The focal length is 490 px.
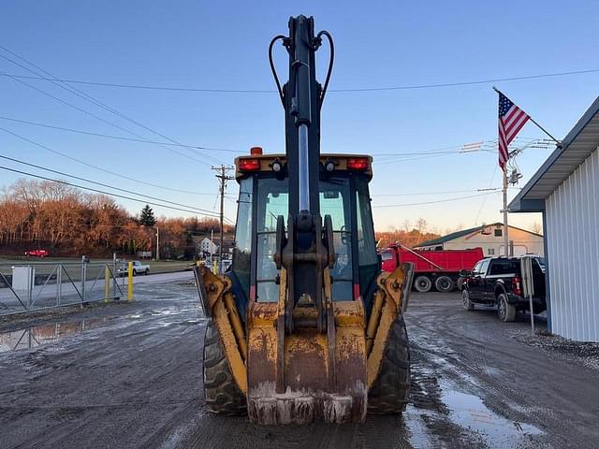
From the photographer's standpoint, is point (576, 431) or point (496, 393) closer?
point (576, 431)

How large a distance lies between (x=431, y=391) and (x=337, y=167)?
3379mm

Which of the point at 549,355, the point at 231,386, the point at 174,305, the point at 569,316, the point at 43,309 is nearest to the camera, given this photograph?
the point at 231,386

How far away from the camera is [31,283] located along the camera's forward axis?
52.4ft

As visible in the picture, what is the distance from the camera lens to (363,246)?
5.45 m

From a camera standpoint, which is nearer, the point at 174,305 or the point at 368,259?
the point at 368,259

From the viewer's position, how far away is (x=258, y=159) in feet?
17.7

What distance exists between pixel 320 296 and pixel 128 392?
13.0ft

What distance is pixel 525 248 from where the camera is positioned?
5472cm

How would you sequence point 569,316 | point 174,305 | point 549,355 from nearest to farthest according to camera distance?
point 549,355 → point 569,316 → point 174,305

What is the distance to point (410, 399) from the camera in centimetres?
607

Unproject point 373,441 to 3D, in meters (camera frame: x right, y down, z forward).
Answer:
(0.70, 2.03, 4.59)

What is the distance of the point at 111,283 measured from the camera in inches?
872

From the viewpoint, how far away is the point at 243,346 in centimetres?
443

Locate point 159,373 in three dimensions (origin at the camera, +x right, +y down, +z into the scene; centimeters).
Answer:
(-222, 237, 778)

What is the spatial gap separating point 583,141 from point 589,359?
13.6 feet

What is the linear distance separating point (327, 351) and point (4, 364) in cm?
722

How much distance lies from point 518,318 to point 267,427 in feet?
41.4

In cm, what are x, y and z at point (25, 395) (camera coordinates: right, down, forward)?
(-364, 227, 652)

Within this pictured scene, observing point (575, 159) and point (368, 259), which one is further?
point (575, 159)

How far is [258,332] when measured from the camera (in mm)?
4129

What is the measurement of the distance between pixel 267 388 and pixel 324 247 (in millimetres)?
1235

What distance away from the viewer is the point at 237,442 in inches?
179
